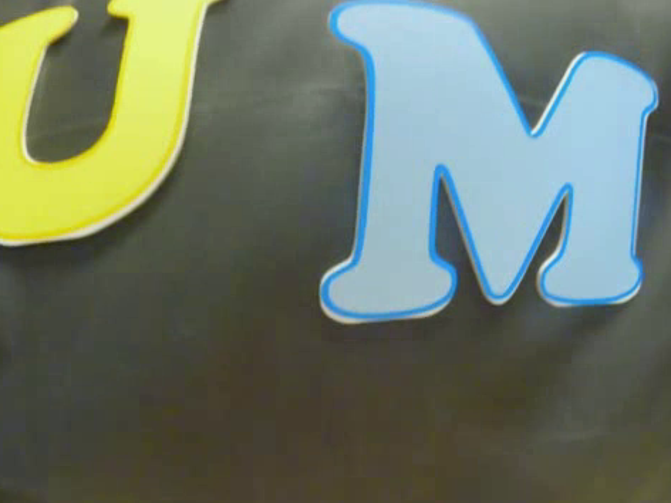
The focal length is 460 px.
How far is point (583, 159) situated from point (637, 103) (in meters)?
0.13

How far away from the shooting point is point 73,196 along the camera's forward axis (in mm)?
386

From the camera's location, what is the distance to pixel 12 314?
37.2 centimetres

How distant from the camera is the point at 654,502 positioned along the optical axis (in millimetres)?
436

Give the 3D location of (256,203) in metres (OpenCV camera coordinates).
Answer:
(-0.069, -0.049, 0.398)

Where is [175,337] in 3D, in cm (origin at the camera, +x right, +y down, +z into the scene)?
(-15.0, 8.5, 39.8)

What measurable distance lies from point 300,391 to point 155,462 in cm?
17.6

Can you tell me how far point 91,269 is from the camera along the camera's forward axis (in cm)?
39.0

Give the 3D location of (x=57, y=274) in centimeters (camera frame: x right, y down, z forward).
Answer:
(-26.9, 1.1, 38.3)

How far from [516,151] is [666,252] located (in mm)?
225

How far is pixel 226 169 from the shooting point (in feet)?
1.31

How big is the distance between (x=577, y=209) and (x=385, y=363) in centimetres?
25.6

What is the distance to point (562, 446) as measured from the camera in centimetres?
41.8

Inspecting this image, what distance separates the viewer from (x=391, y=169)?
1.283ft

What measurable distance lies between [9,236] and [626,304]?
2.127ft

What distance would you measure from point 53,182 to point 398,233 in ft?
1.10

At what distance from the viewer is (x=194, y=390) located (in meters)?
0.40

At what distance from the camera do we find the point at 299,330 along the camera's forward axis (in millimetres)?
394
